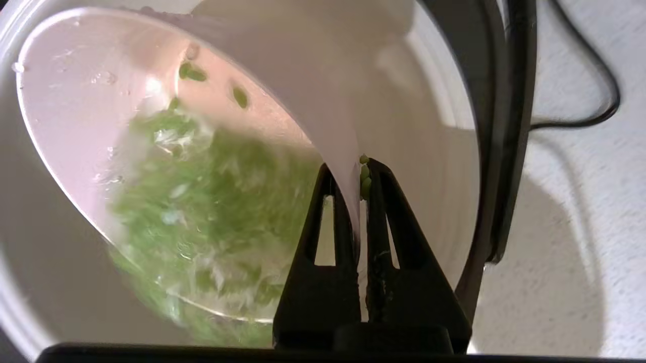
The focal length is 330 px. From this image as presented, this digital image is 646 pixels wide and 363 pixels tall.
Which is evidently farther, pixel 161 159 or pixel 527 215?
pixel 527 215

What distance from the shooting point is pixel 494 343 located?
0.294 metres

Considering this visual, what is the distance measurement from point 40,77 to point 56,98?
1.1cm

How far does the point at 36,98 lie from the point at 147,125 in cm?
4.4

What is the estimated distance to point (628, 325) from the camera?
0.283 metres

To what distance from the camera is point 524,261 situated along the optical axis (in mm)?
291

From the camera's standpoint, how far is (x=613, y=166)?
11.15 inches

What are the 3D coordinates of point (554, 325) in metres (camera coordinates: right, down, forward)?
(0.203, 0.126, 0.288)

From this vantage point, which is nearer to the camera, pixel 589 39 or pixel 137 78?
pixel 137 78

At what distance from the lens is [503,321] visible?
11.52 inches

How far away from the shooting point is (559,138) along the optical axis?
0.938ft

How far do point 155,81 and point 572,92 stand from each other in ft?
1.071

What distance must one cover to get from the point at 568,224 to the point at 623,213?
0.151ft

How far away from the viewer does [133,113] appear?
16.6 cm

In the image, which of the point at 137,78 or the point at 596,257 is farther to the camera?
the point at 596,257

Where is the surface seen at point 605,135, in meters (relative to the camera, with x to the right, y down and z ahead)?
(0.243, -0.041, 0.283)

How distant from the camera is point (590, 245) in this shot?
286mm

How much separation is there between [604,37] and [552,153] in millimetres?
111

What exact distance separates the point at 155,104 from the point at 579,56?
1.115 feet

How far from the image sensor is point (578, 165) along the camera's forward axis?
28.5cm

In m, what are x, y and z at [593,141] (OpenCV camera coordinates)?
(0.234, -0.037, 0.284)
